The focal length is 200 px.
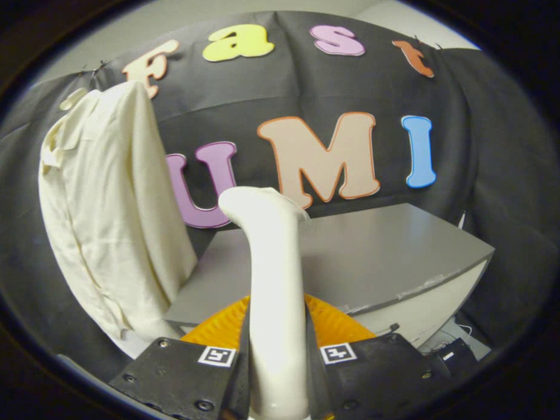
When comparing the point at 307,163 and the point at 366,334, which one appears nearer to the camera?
the point at 366,334

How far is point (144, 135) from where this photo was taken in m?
0.209

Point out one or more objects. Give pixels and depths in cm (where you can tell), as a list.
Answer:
- steamer (272, 283)
- grey table (391, 258): 26.0 cm
- shirt (110, 216)

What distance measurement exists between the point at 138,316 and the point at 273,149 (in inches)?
21.71

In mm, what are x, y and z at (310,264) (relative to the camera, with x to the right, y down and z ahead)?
(47, 95, 288)

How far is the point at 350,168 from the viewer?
1.837 ft

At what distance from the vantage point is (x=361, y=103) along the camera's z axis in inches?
19.28

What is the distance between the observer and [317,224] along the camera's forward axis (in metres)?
0.439

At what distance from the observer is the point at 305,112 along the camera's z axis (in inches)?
19.65

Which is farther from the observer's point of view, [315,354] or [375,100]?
[375,100]

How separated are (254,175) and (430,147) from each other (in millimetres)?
639

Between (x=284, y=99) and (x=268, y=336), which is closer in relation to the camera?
(x=268, y=336)

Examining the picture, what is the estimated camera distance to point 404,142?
1.739 feet

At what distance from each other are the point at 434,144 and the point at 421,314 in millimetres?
671

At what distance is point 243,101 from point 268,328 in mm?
589

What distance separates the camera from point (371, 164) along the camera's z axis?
1.830 ft

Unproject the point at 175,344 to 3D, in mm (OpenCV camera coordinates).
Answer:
(-48, 69, 59)

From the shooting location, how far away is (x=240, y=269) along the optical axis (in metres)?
0.315
